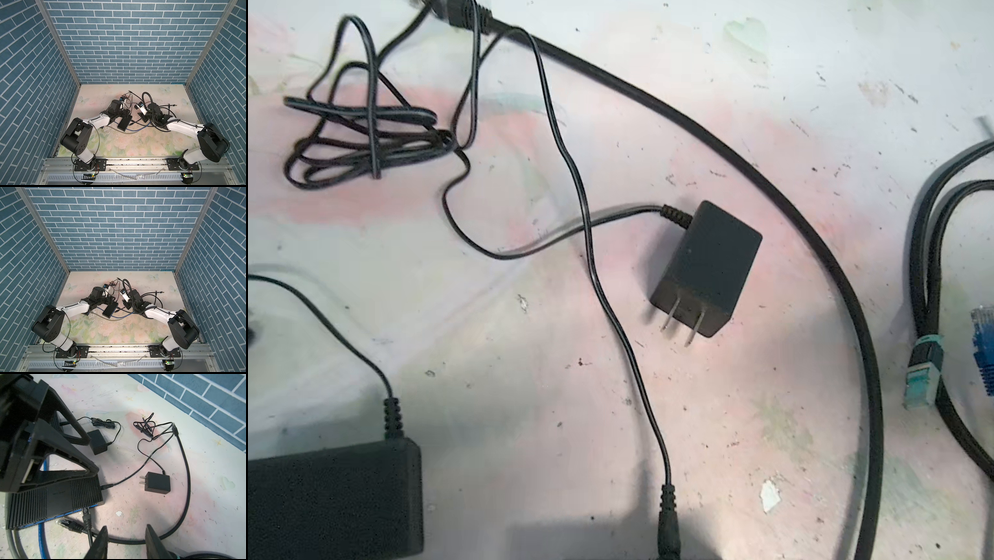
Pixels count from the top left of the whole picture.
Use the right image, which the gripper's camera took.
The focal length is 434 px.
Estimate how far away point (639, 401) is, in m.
0.195
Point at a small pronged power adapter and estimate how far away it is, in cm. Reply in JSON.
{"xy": [704, 267], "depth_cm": 19.7}
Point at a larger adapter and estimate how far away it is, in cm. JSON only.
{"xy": [321, 513], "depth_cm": 13.1}
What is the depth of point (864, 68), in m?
0.333
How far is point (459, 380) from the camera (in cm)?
17.9
